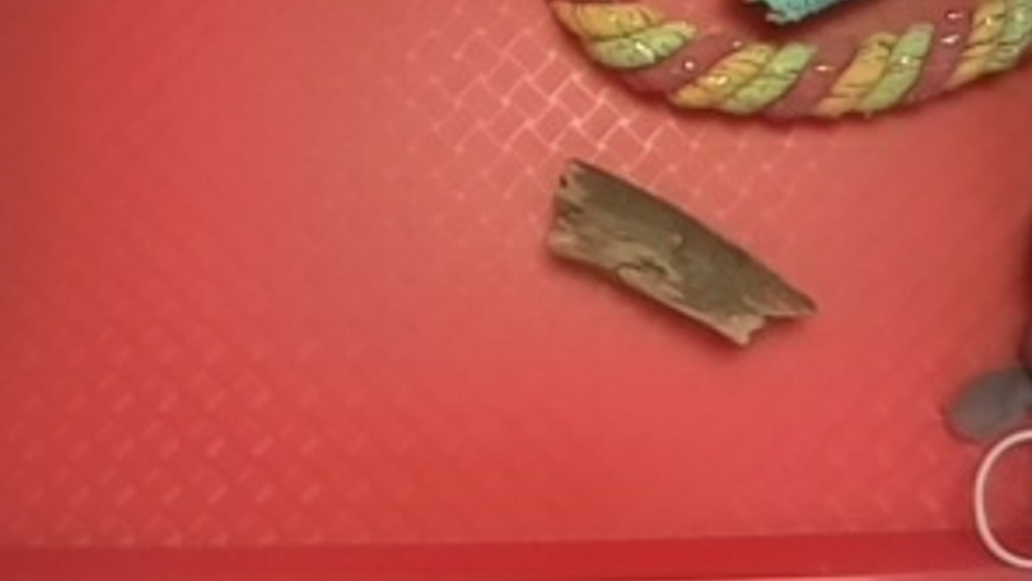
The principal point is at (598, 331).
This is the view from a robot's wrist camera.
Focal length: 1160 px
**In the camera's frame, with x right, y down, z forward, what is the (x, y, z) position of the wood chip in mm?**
(20, -18, 276)

